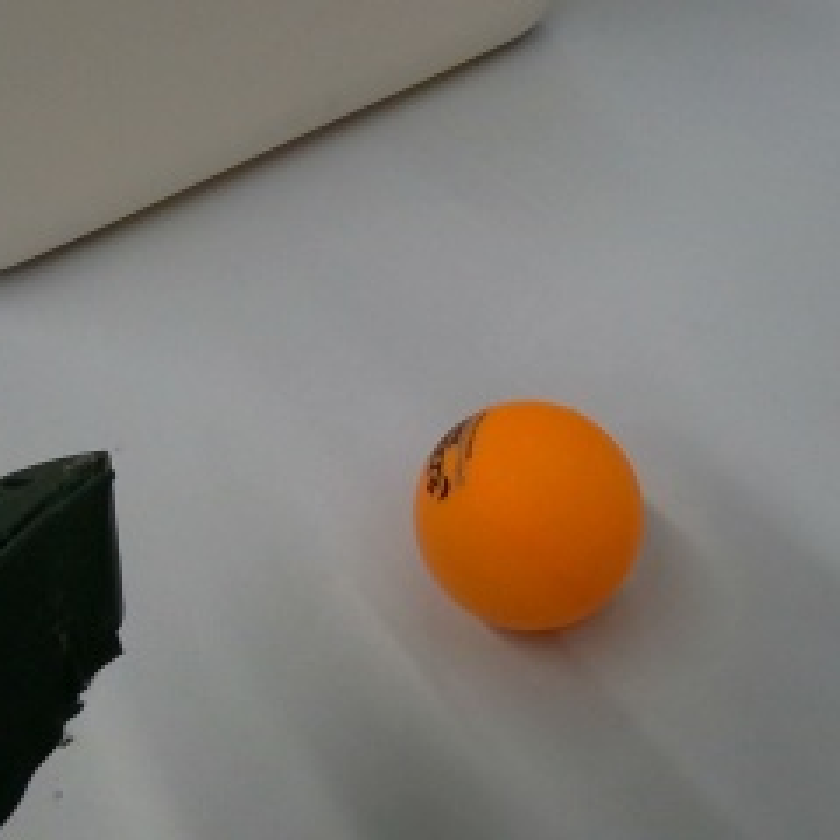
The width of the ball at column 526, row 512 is 3.9 centimeters.
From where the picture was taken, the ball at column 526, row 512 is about 12.0 centimeters away.
